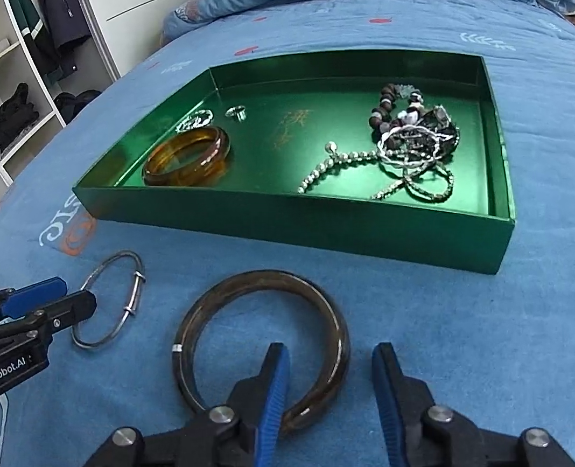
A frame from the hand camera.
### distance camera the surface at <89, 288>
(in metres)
0.199 metres

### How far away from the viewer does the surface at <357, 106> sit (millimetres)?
258 millimetres

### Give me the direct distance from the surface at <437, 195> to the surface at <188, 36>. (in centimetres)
117.2 centimetres

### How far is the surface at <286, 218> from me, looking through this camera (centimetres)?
15.7 centimetres

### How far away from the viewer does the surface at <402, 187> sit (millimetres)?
179 millimetres

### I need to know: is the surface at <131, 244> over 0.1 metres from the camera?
yes

